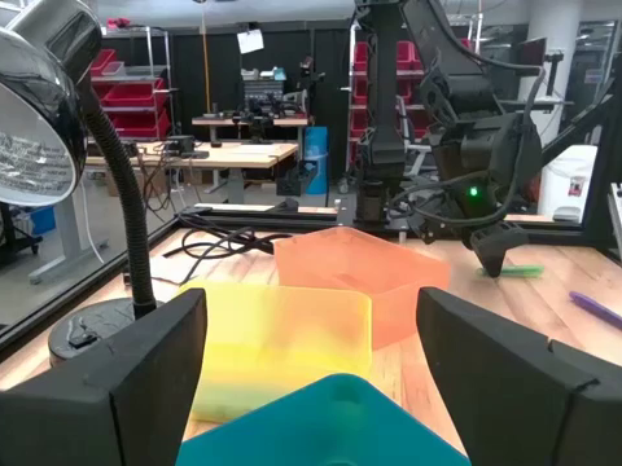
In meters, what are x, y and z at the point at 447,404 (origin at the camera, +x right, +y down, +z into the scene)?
(0.030, 0.038, 0.095)

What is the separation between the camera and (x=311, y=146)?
12.725ft

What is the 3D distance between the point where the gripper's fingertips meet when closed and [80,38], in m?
0.32

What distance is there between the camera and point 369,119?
710 mm

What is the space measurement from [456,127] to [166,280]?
42.4 centimetres

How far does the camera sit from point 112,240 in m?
3.15

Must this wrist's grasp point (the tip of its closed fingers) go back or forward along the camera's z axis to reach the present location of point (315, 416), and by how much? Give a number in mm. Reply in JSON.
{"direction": "forward", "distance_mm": 169}

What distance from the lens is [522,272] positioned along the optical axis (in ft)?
2.06

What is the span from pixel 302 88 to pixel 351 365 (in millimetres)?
4548

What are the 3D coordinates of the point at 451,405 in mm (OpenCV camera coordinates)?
(31, 38, 94)

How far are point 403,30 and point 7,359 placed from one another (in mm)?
684

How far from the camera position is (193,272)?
60.2cm

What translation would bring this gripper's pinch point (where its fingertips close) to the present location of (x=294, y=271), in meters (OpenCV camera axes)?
(-0.024, 0.030, 0.446)

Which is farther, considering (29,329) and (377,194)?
(377,194)

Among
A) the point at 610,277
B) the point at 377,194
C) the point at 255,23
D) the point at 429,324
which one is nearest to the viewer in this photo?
the point at 429,324

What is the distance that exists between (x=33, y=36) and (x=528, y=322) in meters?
0.54

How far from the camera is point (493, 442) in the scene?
3.12 inches

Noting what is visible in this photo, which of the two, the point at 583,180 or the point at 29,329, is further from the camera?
the point at 583,180

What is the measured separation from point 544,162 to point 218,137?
13.686 ft

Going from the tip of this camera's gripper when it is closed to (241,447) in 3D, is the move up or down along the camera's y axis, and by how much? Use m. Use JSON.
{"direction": "down", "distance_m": 0.110}

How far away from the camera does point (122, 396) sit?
58 mm

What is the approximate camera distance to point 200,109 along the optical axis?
193.44 inches

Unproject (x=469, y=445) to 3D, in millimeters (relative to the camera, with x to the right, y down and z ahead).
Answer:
(32, 43, 87)

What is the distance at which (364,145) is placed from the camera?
711 millimetres

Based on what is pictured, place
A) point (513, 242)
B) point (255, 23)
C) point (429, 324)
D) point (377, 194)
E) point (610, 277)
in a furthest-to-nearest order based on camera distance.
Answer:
point (255, 23)
point (377, 194)
point (610, 277)
point (513, 242)
point (429, 324)

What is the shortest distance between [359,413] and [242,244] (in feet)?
1.41
